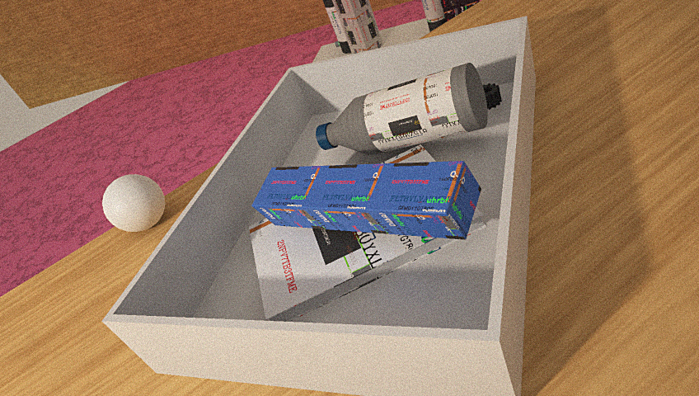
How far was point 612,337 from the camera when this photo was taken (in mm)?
317

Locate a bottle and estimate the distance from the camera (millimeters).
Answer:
(410, 113), 494 millimeters

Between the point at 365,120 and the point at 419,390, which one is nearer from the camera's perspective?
the point at 419,390

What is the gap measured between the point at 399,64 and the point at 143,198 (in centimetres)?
34.2

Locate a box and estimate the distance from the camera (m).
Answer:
(373, 198), 0.394 m

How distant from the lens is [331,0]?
1473 mm

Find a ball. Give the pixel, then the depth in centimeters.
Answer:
(133,203), 57.9 centimeters

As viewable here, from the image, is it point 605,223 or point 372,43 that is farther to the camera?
point 372,43

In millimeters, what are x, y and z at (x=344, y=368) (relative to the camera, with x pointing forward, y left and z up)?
(327, 4, -111)

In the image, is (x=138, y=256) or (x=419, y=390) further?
(x=138, y=256)

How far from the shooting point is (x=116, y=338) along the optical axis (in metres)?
0.485

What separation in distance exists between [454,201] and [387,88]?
0.206 meters

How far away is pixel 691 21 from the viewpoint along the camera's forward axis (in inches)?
21.76

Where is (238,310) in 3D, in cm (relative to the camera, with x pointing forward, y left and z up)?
(45.1, 10.0, -10.1)

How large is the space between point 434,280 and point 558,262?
9.3 centimetres

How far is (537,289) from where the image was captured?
0.363 meters

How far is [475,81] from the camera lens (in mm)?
495

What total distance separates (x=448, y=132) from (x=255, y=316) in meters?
0.253

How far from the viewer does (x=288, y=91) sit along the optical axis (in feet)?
2.117

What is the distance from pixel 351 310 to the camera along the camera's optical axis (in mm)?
405
